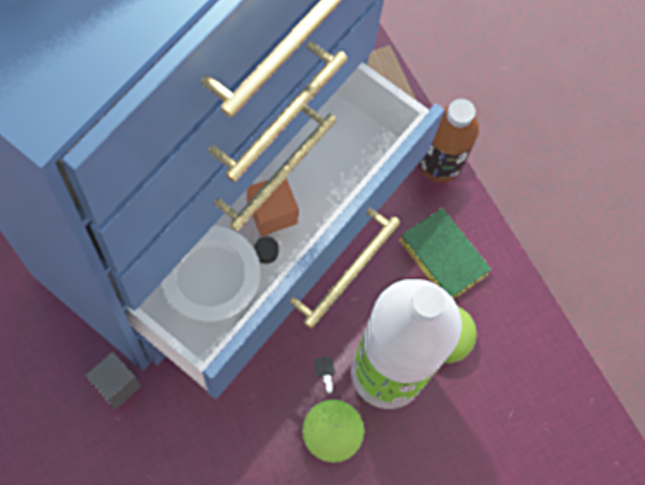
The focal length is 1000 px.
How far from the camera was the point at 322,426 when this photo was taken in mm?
1131

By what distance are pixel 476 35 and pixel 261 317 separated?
1348 millimetres

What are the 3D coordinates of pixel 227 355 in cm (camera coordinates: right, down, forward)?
(-9.2, 11.0, 97.2)

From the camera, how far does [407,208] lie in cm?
129.2

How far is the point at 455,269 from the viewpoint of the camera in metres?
1.24

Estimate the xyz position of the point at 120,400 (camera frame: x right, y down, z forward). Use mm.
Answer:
(-238, 186, 1170)

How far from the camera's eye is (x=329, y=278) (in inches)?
49.38

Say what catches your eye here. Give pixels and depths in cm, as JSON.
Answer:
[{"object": "block", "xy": [113, 380], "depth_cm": 113.4}, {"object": "bottle", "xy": [405, 343], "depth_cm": 96.8}, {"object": "sponge", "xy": [445, 253], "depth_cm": 124.8}]

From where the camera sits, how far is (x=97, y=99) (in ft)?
2.12

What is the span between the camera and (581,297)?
1.99 meters

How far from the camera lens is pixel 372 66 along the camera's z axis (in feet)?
4.33

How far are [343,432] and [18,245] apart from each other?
41.4 cm

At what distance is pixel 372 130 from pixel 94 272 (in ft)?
1.49

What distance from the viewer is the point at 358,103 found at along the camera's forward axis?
1175 millimetres
